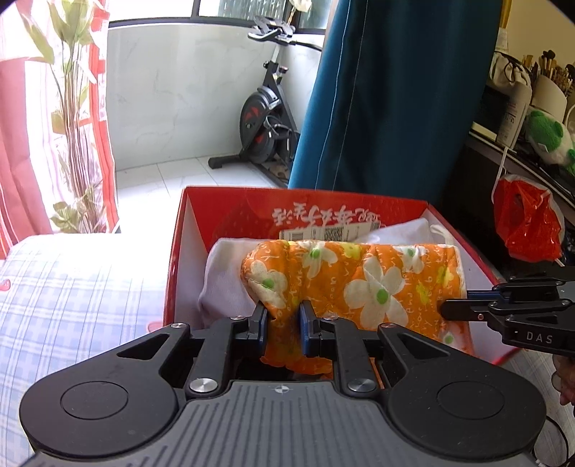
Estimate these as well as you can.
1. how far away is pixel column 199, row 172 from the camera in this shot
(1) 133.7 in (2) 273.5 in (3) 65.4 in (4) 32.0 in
3
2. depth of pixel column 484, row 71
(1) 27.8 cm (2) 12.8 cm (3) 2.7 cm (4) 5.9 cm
1
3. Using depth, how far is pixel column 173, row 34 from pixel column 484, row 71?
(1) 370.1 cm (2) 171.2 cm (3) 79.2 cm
2
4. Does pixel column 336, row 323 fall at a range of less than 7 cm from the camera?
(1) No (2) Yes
1
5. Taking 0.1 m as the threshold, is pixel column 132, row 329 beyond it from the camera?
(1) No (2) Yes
2
